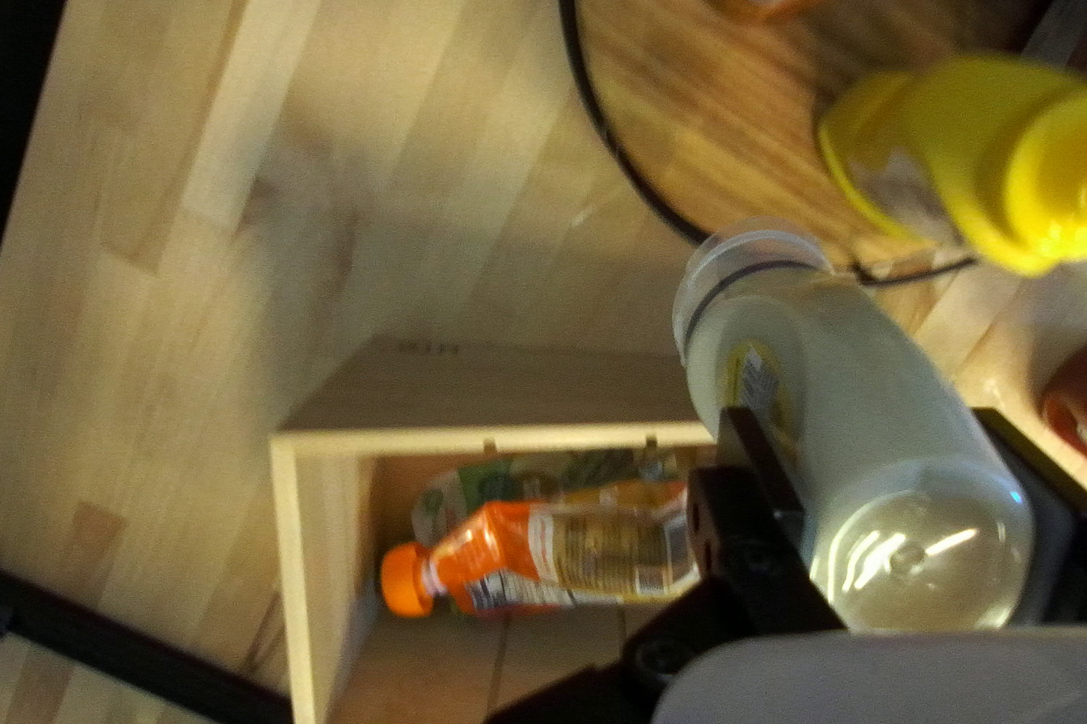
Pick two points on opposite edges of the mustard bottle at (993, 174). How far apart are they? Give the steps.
Real span ≈ 5.2 cm
Opposite edges: (974, 251), (1024, 60)
Span in the image = √((1024 − 974)² + (251 − 60)²) = 197 px
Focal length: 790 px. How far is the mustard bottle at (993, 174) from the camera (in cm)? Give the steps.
Depth = focal length × real span / span in the image = 790 × 5.2 / 197 = 20.9 cm
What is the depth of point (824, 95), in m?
0.319
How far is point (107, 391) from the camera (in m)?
0.407
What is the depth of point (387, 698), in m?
0.349
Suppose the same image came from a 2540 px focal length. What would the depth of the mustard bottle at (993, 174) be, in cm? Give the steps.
Depth = focal length × real span / span in the image = 2540 × 5.2 / 197 = 67.0 cm
